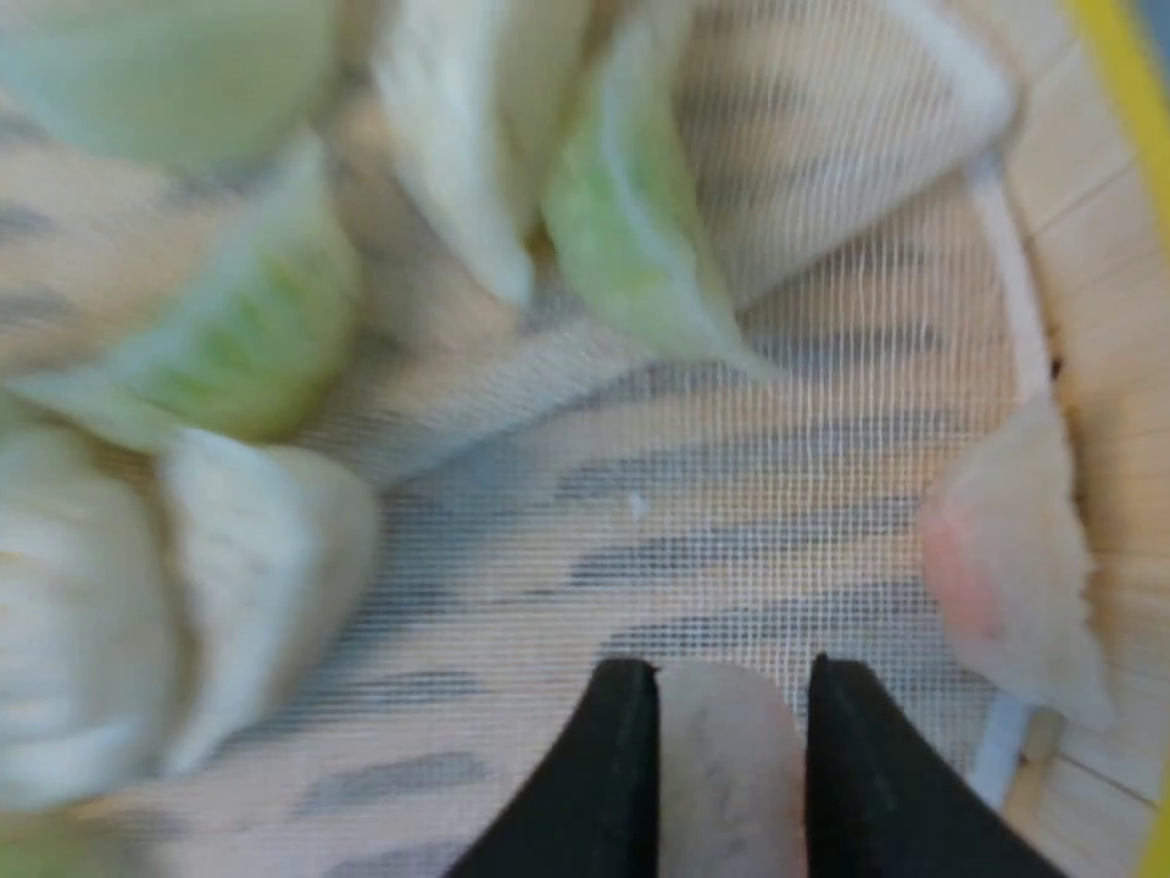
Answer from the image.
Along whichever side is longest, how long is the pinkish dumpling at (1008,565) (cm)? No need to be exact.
4 cm
